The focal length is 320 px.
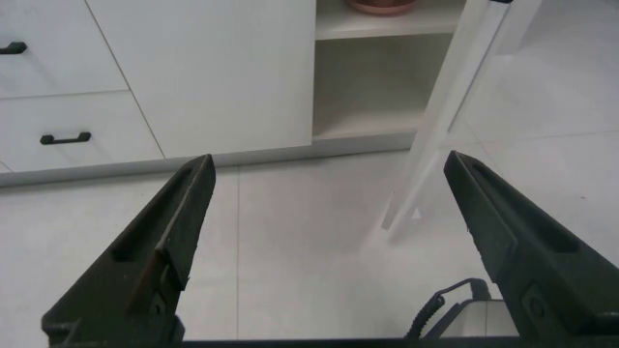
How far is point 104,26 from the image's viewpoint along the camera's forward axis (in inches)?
21.99

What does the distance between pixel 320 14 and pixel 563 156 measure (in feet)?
2.953

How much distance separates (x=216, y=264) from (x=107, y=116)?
41.4 cm

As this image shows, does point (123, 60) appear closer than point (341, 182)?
Yes

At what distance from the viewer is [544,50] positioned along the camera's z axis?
139.4 cm

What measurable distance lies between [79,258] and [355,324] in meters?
0.670

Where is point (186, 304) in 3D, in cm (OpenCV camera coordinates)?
(-26.8, 27.8, 70.3)

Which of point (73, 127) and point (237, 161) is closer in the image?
point (73, 127)

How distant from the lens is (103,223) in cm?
82.8

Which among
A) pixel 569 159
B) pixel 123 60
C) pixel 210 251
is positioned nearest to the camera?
pixel 123 60

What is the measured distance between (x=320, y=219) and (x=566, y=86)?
115.8 centimetres

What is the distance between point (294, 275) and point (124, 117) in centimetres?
52.6

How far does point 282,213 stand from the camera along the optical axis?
85.1cm

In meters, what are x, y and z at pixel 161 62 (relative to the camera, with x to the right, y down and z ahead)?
(-0.287, -0.229, 0.622)

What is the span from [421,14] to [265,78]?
0.367 metres

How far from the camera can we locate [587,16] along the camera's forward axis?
1.606 m

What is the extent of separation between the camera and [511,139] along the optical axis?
1.049 m

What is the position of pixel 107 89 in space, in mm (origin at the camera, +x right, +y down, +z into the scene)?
(-410, -185, 652)

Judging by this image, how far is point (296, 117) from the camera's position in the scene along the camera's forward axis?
77.7 cm

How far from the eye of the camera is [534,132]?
42.21 inches

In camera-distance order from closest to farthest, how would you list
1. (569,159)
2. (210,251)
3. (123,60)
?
(123,60)
(210,251)
(569,159)

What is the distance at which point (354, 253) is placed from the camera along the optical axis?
785 millimetres

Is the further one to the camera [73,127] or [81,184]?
[81,184]
